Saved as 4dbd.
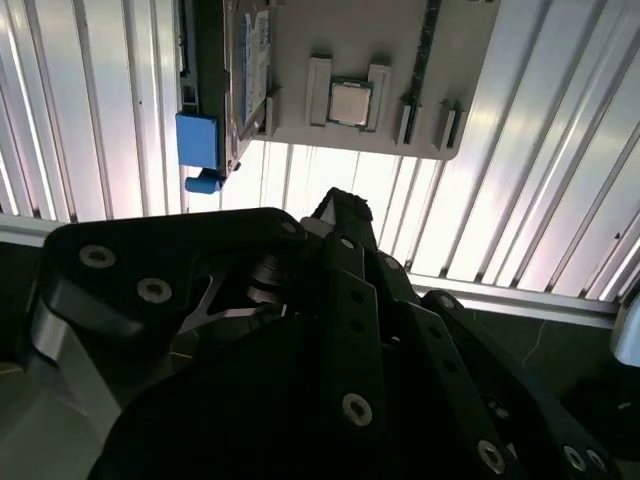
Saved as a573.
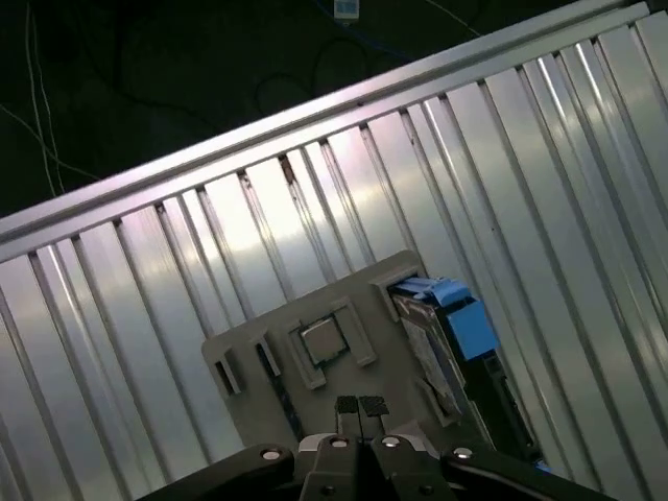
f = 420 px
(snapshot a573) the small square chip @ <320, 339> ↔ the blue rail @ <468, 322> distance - 16.5 centimeters
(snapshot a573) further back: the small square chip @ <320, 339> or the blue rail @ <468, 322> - the small square chip
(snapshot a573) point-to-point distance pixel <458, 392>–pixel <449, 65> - 29.5 centimeters
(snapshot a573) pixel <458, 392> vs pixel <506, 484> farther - pixel <458, 392>
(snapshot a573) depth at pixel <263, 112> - 122.6 centimeters
